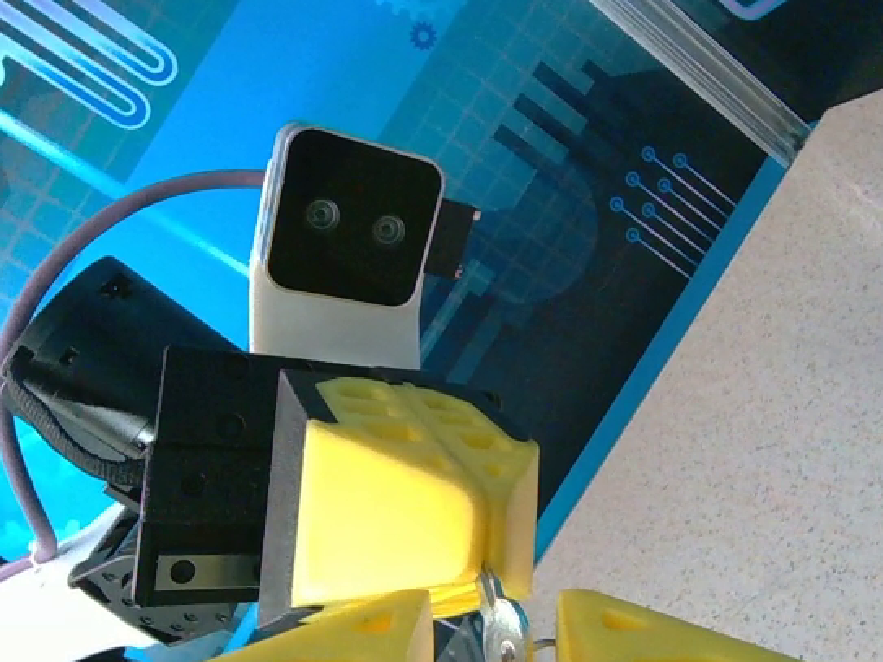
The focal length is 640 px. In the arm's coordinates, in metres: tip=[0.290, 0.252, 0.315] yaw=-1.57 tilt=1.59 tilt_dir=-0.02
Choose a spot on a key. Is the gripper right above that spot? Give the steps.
Key: pixel (508, 644)
Spot straight below the gripper: (506, 627)
Gap right in the image: about 0.000 m
Gap up in the image: about -0.002 m
Image right, in the arm's axes = (cos(yaw), sin(yaw)) = (cos(-1.57), sin(-1.57)) = (0.001, -1.000)
Image up, in the arm's axes = (-sin(yaw), cos(yaw)) = (1.000, 0.001)
Move = gap right * image right + gap up * image up = 0.000 * (0.001, -1.000) + (-0.002) * (1.000, 0.001) = (-0.002, 0.000) m
Target = tip + move = (0.290, 0.252) + (-0.002, 0.000) = (0.288, 0.252) m
Distance to move = sqrt((-0.002)^2 + 0.000^2) = 0.002 m
Lined up (within 0.02 m)? 0.002 < 0.02, so yes
